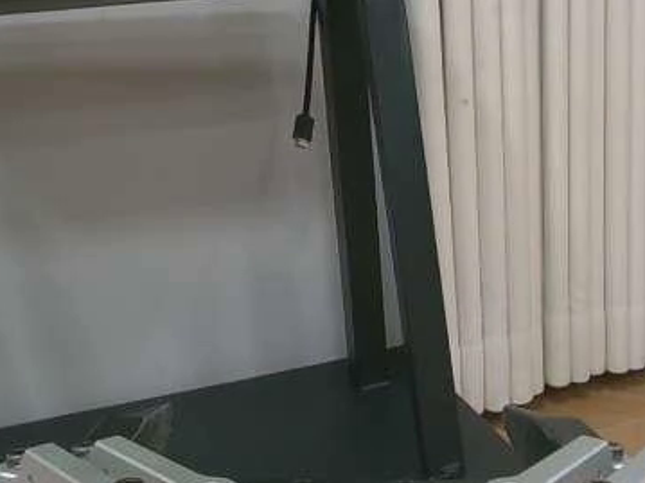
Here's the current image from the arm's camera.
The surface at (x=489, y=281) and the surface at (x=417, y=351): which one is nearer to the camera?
It looks like the surface at (x=417, y=351) is nearer.

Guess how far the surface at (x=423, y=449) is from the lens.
Estimated at 675 mm.

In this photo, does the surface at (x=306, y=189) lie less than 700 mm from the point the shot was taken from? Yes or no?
No.

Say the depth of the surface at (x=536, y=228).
Around 883 mm.

